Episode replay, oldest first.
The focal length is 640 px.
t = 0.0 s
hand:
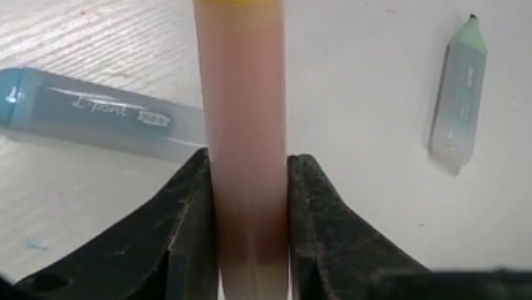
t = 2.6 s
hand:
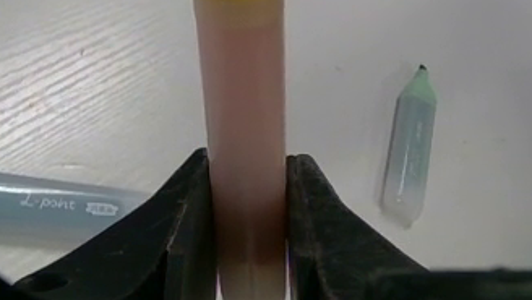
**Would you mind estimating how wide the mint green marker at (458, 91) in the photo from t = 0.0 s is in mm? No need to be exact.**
25 mm

